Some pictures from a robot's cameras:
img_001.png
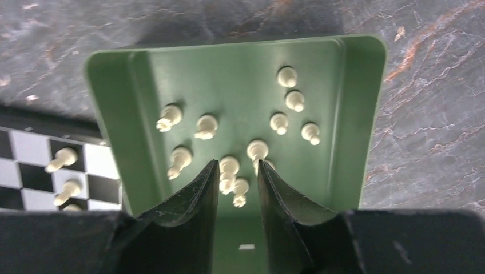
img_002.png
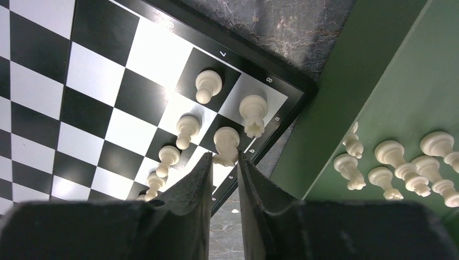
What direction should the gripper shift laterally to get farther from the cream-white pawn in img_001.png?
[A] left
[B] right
[B]
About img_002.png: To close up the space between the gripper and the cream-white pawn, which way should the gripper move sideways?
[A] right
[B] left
[A]
